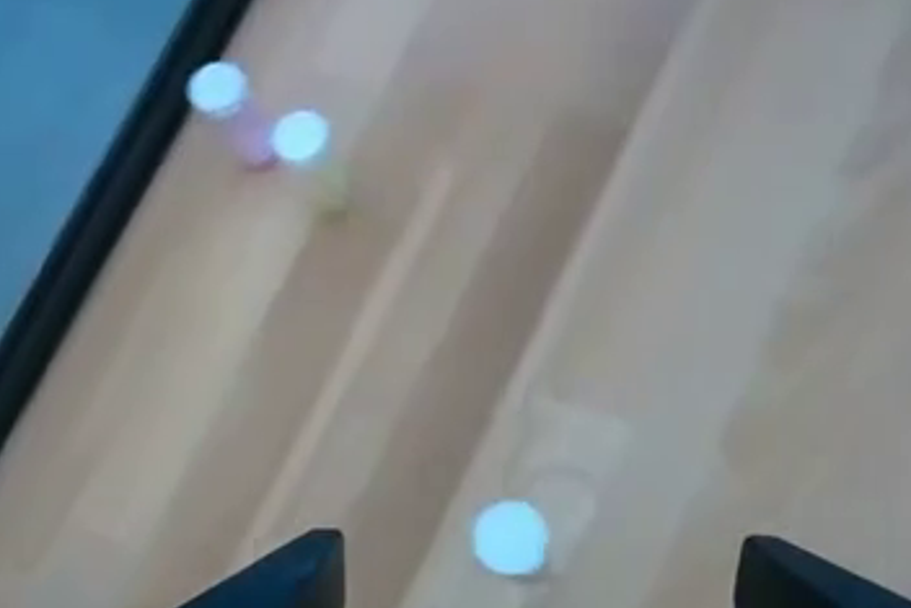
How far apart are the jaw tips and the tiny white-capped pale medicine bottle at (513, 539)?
approx. 0.195 m
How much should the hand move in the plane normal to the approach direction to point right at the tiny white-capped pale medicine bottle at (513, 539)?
0.006 m right, 0.085 m down
